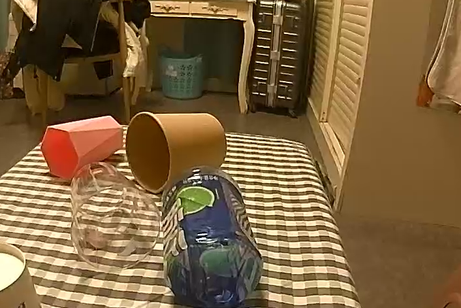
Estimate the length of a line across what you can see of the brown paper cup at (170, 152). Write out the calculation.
Actual size: about 11.5 cm
Edge pixels: (126, 152), (225, 152)
Size in the image = 225 - 126 = 99 px
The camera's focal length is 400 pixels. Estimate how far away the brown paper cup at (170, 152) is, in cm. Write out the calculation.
Depth = focal length * actual size / size in the image = 400 * 11.5 / 99 = 46.5 cm
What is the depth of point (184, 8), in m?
2.146
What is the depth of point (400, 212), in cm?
137.1
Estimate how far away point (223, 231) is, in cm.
27.0
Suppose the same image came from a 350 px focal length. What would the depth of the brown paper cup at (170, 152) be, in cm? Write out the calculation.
Depth = focal length * actual size / size in the image = 350 * 11.5 / 99 = 40.7 cm
